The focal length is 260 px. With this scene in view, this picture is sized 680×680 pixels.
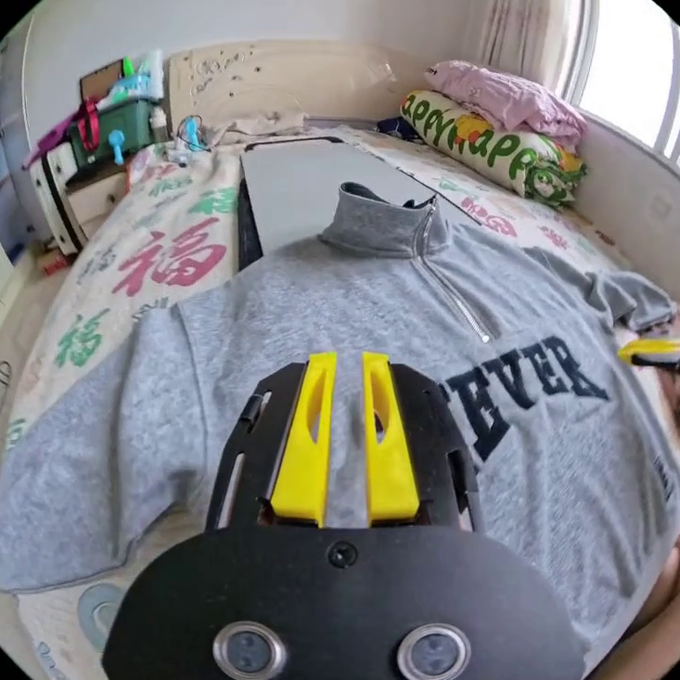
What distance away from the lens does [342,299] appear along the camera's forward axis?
339 mm

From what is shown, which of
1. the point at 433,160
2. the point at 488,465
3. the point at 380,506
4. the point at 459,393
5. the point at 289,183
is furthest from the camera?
the point at 433,160

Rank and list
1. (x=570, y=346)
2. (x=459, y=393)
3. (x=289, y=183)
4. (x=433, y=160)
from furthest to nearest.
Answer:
(x=433, y=160)
(x=289, y=183)
(x=570, y=346)
(x=459, y=393)

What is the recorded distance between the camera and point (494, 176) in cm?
94.5

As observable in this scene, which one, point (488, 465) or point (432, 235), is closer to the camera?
point (488, 465)

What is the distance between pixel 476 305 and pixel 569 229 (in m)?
1.00

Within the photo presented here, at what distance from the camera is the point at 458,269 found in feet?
1.30

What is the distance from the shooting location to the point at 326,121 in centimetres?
142.5

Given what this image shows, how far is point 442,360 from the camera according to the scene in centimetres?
28.7

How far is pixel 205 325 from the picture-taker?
319 mm

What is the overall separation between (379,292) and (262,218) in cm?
30.9

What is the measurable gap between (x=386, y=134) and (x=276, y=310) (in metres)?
1.72

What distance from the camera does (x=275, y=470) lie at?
0.225 feet

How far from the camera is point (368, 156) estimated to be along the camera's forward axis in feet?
2.89

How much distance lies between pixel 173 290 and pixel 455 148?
1.45 metres

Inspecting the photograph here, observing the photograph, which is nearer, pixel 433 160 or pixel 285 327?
pixel 285 327

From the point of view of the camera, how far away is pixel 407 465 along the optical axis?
0.07m

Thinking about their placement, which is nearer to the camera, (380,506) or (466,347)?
(380,506)

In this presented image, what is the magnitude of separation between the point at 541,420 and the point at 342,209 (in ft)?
1.32

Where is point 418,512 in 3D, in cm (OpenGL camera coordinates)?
(2.1, -4.6, -5.9)

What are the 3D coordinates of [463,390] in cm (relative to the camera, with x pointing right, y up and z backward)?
(13.6, -5.5, -26.4)

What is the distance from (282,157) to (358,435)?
99.9 cm

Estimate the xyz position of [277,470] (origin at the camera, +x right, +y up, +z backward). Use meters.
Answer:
(-0.018, -0.038, -0.069)
